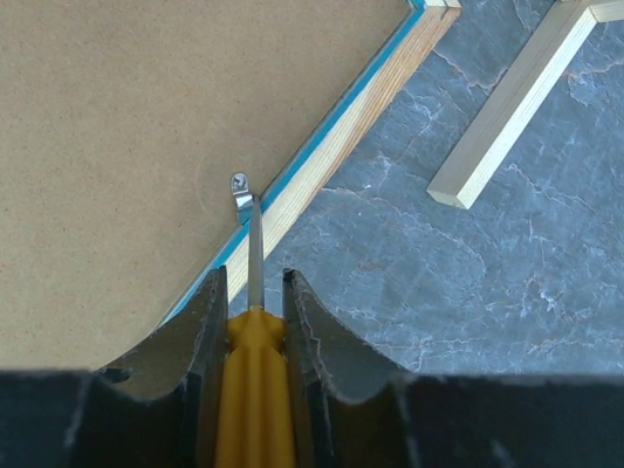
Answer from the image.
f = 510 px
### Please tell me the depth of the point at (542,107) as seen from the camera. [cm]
about 31cm

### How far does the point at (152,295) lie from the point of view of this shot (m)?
about 0.21m

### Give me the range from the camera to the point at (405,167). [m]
about 0.27m

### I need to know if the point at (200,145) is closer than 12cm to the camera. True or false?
false

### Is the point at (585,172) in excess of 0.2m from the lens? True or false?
true

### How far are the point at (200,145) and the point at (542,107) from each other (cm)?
about 21cm

